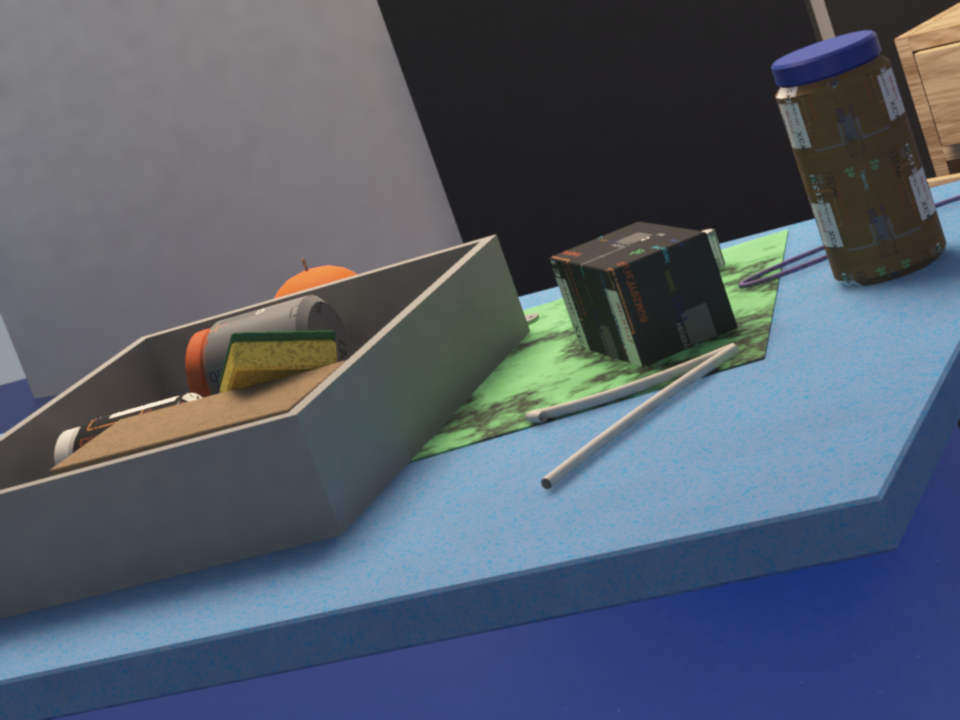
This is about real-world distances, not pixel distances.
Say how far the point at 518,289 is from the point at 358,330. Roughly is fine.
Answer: 11 ft
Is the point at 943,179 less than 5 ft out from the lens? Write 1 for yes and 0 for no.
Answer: 0
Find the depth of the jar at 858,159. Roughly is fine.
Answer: 5 ft
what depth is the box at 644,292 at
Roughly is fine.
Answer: 5 ft
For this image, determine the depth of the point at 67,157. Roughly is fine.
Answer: 21 ft
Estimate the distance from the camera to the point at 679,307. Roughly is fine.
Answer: 5 ft
